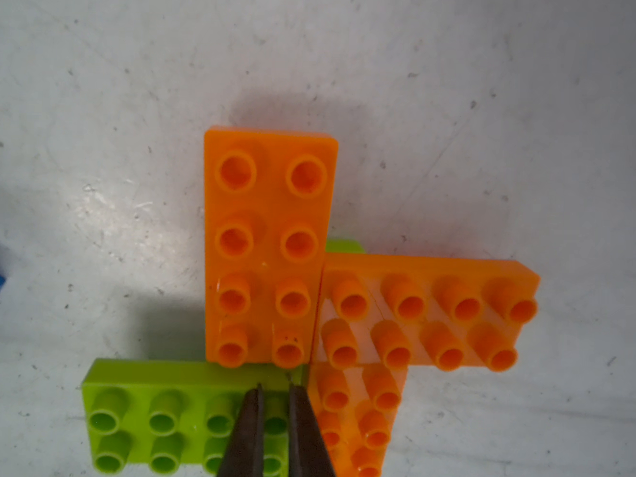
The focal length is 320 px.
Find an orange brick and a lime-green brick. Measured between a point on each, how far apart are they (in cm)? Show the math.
Orange brick: pixel (439, 312), depth ≈ 9.5 cm
Lime-green brick: pixel (161, 408), depth ≈ 9.1 cm
Difference across the image ≈ 8.4 cm
Depth difference = 9.5 − 9.1 = 0.4 cm
Straight-line distance = √(difference across the image² + depth difference²) = √(8.4² + 0.4²) = 8.4 cm
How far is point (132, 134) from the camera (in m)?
0.09
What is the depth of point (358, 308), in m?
0.09
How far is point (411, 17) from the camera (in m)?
0.09
